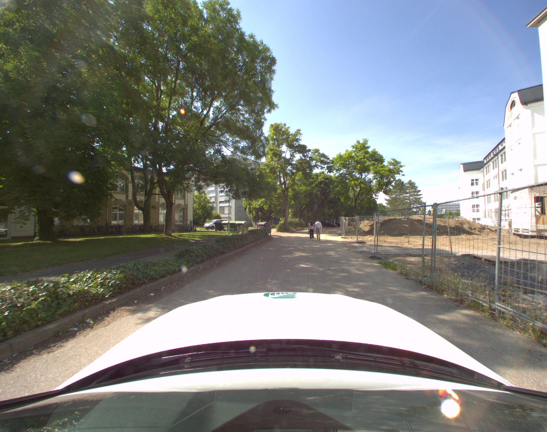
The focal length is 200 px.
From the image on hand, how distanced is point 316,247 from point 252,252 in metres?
4.39

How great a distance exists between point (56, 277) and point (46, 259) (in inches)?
115

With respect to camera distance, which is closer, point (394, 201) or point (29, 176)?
point (29, 176)

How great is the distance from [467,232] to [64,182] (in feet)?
112

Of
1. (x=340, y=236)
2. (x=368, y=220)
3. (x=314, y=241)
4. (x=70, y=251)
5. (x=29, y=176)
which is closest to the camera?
(x=70, y=251)

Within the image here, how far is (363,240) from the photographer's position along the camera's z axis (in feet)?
50.1

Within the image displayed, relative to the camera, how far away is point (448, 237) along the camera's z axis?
1768 centimetres

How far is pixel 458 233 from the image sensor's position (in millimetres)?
21205

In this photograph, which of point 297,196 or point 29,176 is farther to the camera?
point 297,196

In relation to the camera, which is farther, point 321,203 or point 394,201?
point 394,201

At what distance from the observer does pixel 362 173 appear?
79.8 ft

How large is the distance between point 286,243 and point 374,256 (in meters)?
6.25

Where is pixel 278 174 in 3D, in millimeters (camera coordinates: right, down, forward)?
(72, -4799, 24671)

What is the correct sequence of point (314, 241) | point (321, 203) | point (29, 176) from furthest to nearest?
point (321, 203) > point (314, 241) > point (29, 176)

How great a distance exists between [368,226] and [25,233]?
35.5 metres

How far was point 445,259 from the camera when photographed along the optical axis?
790 centimetres

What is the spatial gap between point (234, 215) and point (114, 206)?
34430mm

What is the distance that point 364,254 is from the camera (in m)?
9.92

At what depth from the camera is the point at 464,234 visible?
19476 millimetres

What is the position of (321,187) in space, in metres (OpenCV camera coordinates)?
(7.95, -4.87, 36.43)

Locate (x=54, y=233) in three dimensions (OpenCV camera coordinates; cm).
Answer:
(-1501, 126, 1377)

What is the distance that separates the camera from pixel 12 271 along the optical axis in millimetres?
5579

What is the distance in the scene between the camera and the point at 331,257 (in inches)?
348
